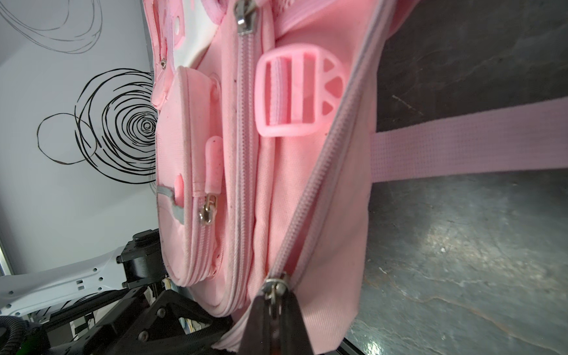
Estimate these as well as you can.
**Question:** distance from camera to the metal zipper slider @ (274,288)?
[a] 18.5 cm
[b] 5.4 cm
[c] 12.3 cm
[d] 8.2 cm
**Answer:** d

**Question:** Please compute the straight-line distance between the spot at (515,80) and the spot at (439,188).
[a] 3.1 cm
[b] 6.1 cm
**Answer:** b

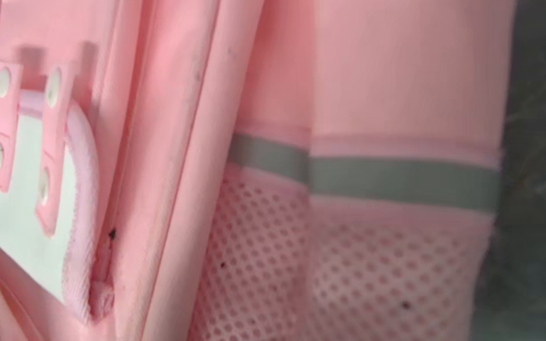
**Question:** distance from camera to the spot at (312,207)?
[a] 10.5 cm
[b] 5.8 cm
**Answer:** a

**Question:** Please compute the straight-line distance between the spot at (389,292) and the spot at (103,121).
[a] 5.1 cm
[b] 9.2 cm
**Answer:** b

